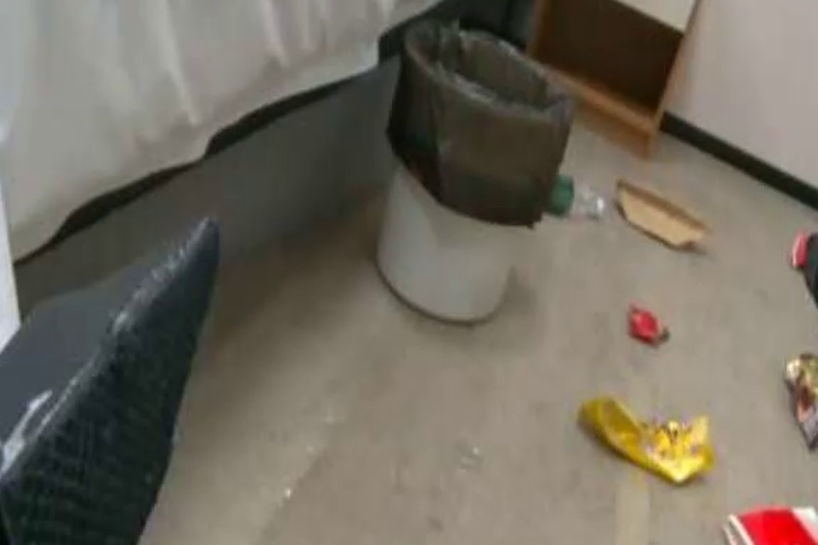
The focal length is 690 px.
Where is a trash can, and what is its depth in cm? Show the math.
Pixel: (480, 125)
Edges: (400, 164), (551, 190)
Apparent size = sqrt((551 - 400)**2 + (190 - 164)**2) = 153 px
Real size ~ 20.2 cm
Depth = focal length * real size / apparent size = 690 * 20.2 / 153 = 91.1 cm
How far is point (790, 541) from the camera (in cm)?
79.5
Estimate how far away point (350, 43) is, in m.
0.79
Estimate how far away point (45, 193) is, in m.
0.43
